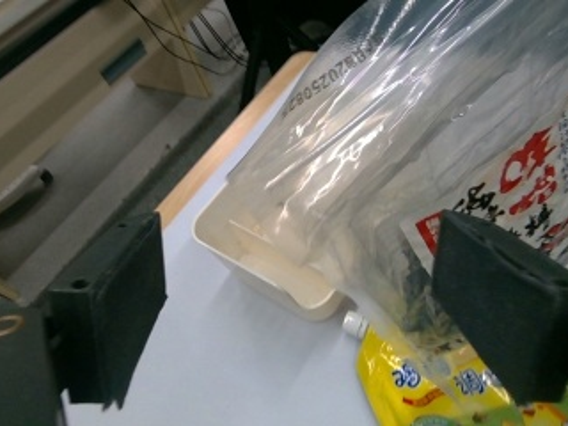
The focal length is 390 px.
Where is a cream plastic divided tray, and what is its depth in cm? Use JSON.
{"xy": [231, 236], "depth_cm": 40.9}
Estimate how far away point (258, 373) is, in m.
0.36
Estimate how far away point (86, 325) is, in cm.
6.5
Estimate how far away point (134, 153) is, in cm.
170.0
